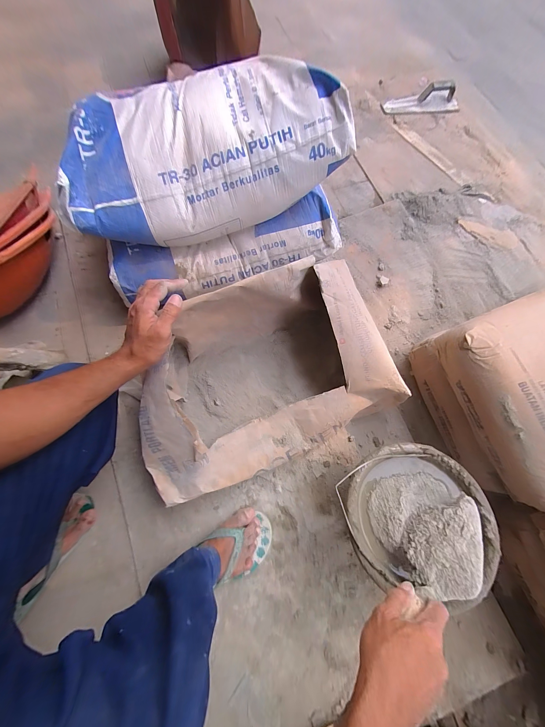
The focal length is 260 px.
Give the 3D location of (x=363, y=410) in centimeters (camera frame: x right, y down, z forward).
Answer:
(21.7, 11.1, 61.6)

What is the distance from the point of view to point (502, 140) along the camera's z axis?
2.978ft

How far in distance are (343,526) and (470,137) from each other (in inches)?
51.55

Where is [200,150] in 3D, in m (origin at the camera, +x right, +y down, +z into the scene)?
(-0.137, -0.403, 0.491)

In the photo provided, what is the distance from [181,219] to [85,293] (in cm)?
39.3

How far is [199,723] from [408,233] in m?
1.03

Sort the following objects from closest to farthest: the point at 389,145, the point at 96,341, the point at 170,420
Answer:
the point at 170,420, the point at 96,341, the point at 389,145

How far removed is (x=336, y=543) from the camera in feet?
1.89

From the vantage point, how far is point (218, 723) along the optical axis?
49.0cm

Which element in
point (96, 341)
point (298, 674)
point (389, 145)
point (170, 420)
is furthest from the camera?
point (389, 145)

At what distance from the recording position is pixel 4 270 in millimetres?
576

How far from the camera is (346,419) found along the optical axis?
1.933 feet

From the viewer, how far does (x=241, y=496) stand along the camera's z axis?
0.60 metres

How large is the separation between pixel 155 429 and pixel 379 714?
445 millimetres

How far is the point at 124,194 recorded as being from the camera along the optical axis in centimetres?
49.1

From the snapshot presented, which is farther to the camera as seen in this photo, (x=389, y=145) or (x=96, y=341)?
(x=389, y=145)

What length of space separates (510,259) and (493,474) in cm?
65.8

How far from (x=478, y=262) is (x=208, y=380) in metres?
0.87

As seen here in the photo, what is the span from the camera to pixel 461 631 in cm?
54.0

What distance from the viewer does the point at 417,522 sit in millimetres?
444

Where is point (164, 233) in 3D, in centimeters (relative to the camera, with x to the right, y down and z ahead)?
(-22.7, -27.4, 54.5)

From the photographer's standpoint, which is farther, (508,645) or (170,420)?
(508,645)

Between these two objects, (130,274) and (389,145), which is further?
(389,145)
